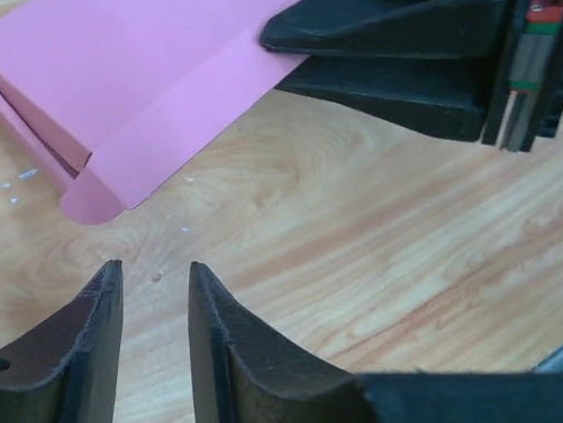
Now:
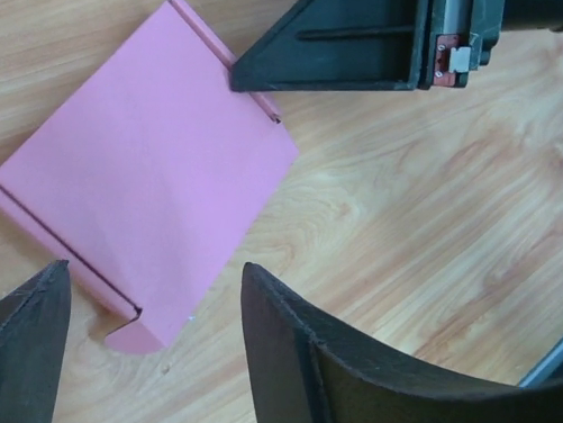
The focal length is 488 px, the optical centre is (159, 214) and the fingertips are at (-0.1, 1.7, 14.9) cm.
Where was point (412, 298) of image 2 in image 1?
[437, 236]
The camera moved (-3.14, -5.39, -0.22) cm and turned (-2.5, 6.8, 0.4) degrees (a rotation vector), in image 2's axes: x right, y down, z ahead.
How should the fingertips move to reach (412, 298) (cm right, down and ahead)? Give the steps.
Same point in image 1: (437, 236)
Lens distortion: small
Corrected for the turn = (437, 236) rotated by (2.5, -6.8, -0.4) degrees = (365, 212)
Shift in y = 212 − 298 = -86 px
Pixels from centre = 212 − 214 = -2 px
Depth = (focal length × move down − pixels from centre × move ahead) ÷ shift = (488 × (-5.39) − (-2) × (-0.22)) ÷ (-86) = (-2630.32 − 0.44) ÷ (-86) = -2630.76 ÷ (-86) = 30.6 cm
Right of the camera ≈ 16.1 cm
Down from the camera ≈ 5.3 cm
Offset = (right, down, depth) − fingertips = (16.1, 5.3, 30.6) − (-0.1, 1.7, 14.9) = (16.2, 3.6, 15.7) cm
Would closing now pinch that exact spot? no
